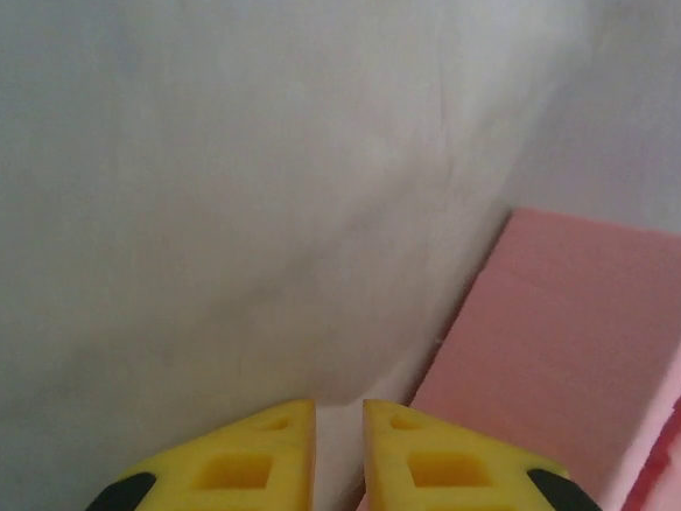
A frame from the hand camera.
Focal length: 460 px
1. Is the separation between the box wall at (575, 355) and the camera under 21 centimetres?
yes
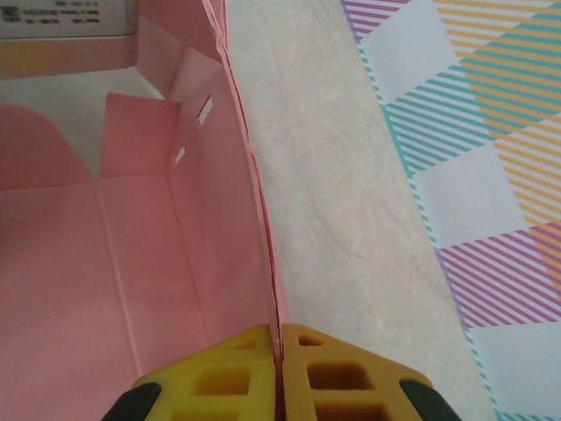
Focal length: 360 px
2. Is the separation between the open pink shell at (76, 264) and the camera under 39 centimetres?
yes
